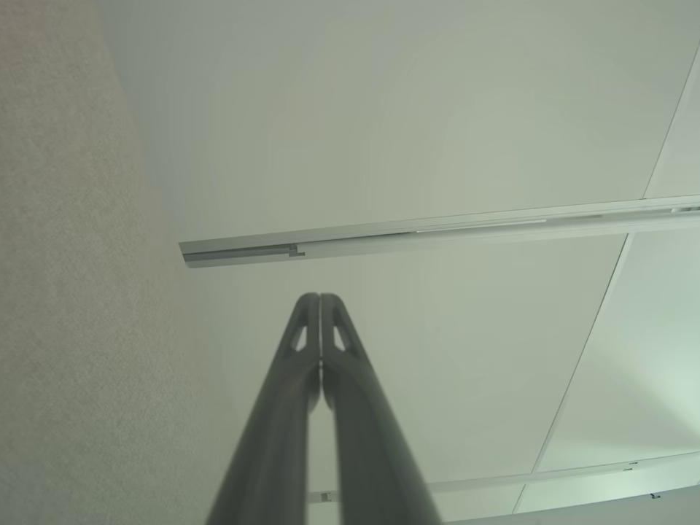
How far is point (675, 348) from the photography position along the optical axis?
1048mm

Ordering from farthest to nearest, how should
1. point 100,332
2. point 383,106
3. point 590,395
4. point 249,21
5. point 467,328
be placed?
point 590,395
point 467,328
point 383,106
point 249,21
point 100,332

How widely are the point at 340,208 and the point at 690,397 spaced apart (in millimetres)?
1318

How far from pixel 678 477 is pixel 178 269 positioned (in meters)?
2.02

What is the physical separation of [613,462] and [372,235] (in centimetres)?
132.1

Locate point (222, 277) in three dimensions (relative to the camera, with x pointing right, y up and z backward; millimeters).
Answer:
(-298, -34, -819)

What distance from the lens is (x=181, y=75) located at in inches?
24.25

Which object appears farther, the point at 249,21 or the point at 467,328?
the point at 467,328

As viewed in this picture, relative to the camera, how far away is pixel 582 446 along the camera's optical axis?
4.102ft

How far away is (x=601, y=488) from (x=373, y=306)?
1.34m

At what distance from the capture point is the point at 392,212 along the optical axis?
0.78m

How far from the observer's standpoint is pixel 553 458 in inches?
49.94

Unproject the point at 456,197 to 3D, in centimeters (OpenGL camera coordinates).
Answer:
(22.4, 13.7, -77.9)

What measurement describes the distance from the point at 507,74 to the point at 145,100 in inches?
25.81

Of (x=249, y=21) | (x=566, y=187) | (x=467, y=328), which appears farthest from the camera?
(x=467, y=328)

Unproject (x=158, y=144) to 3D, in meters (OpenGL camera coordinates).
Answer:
(-0.364, 0.227, -0.664)

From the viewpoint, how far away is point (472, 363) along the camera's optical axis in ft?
3.33

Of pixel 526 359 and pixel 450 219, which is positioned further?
pixel 526 359

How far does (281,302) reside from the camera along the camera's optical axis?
0.87 metres

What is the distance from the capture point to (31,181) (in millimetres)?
190

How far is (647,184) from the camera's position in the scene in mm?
801

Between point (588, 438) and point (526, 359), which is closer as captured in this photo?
point (526, 359)

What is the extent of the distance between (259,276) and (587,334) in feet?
2.91
